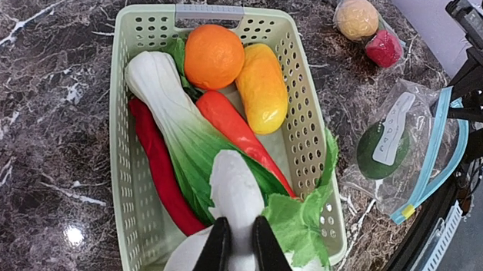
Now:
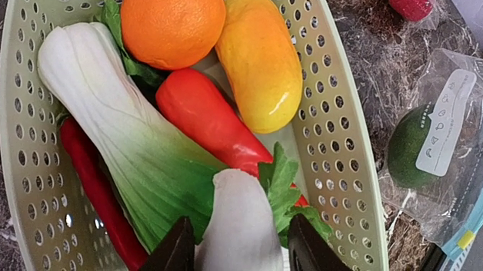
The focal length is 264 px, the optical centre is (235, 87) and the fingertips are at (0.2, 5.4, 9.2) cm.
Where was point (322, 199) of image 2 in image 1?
[301, 184]
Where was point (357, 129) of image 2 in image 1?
[319, 129]
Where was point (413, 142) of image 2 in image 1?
[372, 142]
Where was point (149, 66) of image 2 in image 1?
[194, 86]
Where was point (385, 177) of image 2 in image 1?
[353, 173]
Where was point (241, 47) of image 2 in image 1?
[250, 81]
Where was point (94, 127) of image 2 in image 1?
[163, 112]
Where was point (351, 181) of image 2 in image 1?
[317, 165]
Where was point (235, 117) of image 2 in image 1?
[244, 122]
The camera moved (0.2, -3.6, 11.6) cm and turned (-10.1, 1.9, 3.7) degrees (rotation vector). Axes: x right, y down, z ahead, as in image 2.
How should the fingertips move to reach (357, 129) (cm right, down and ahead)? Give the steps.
In image 1: (319, 129)
Lens distortion: large, but it has little effect on this depth
With the camera's turn undone = (319, 129) rotated by (10.1, -1.9, -3.7) degrees = (310, 77)
Shift in y = 77 - 129 = -52 px
Pixels from centre = 77 - 87 = -10 px
Depth = (focal length * move down - pixels from centre * move ahead) / shift = (264 * (-3.6) - (-10) * 11.6) / (-52) = (-950.4 - (-116)) / (-52) = -834.4 / (-52) = 16.0 cm
Right of the camera: about 8.0 cm
Down from the camera: about 2.7 cm
Offset = (right, down, depth) - fingertips = (8.0, 2.7, 16.0) - (0.2, 5.4, 9.2) = (7.8, -2.7, 6.8) cm
Between the fingers? no
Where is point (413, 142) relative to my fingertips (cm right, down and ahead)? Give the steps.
In image 1: (372, 142)
Lens distortion: too large to triangulate
Estimated depth: about 17.7 cm
Right of the camera: about 14.4 cm
Down from the camera: about 4.4 cm
Offset = (right, down, depth) - fingertips = (14.4, 4.4, 17.7) - (0.2, 5.4, 9.2) = (14.2, -1.0, 8.5) cm
Between the fingers? no
